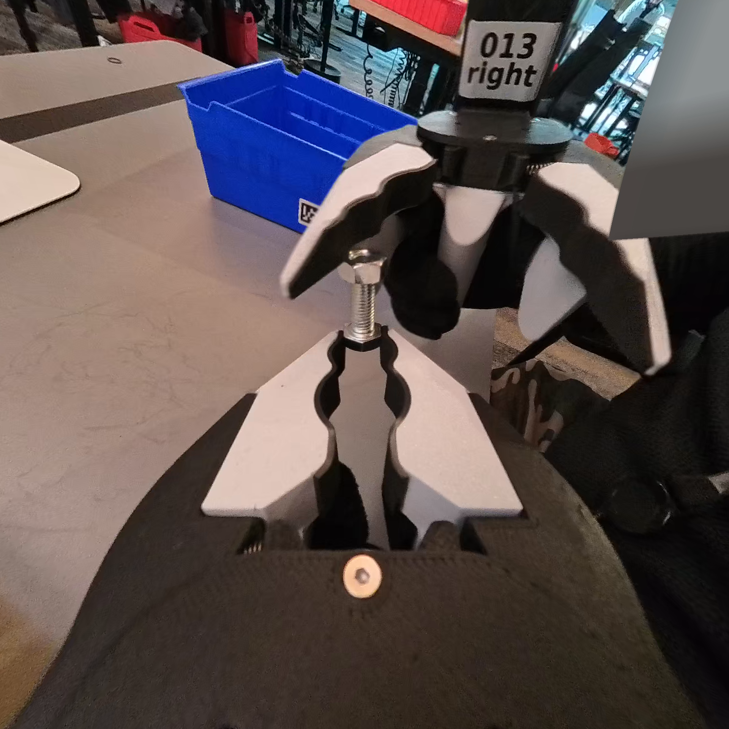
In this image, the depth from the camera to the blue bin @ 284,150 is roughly 29.6 cm.
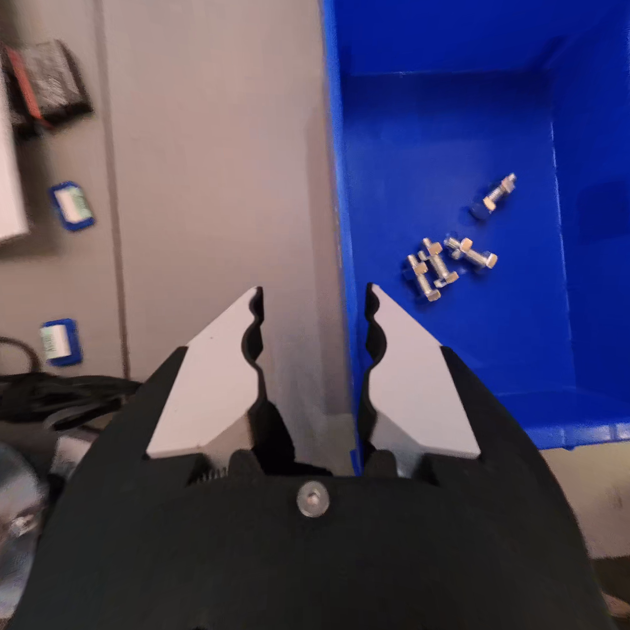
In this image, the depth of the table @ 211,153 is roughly 21.1 cm.
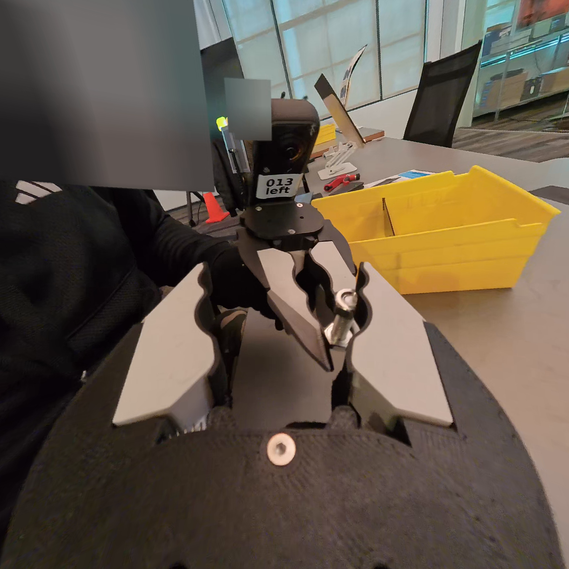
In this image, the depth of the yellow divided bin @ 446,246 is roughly 27.8 cm.
